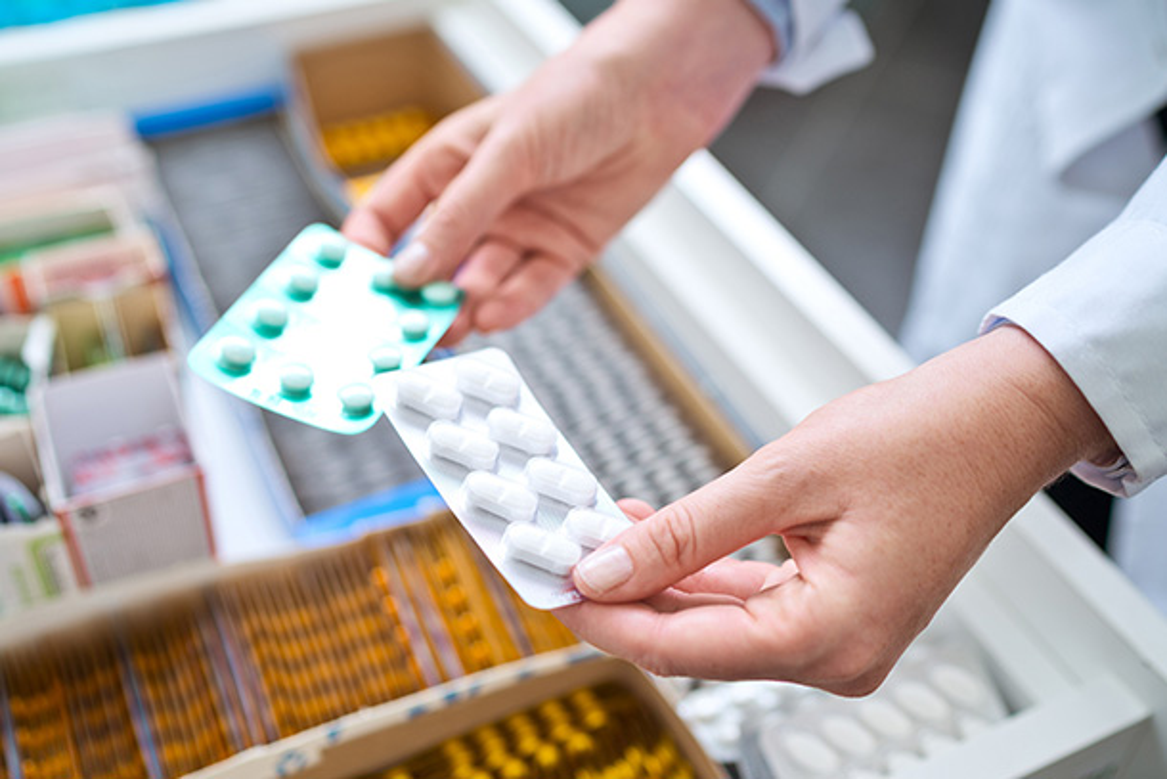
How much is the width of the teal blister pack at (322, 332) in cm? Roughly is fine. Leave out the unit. 6
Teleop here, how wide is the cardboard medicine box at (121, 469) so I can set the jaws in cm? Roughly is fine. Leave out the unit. 5
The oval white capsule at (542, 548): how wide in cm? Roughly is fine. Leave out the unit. 1
